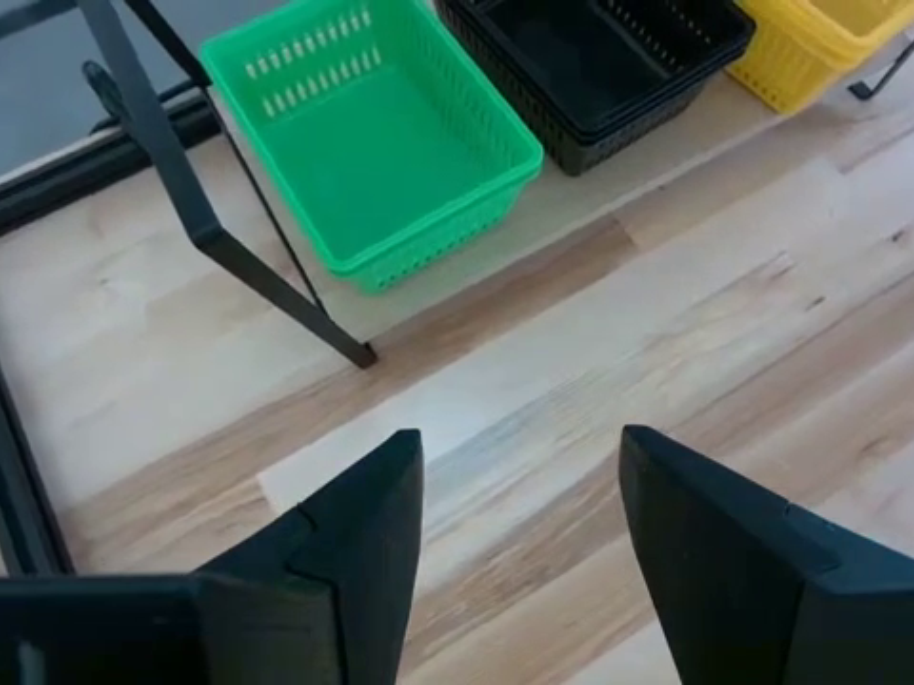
Input: Advancing 6 inches: do the gripper fingertips stop short of the black basket near <598, 65>? Reply YES or NO.
Output: YES
Input: The black basket near <598, 65> stays still: does the gripper need to go right to line up with it? Reply YES or NO.
Output: YES
Input: In terms of the image's left and right, which way does the yellow basket near <819, 37> go to reach the black basket near <598, 65>?
Output: left
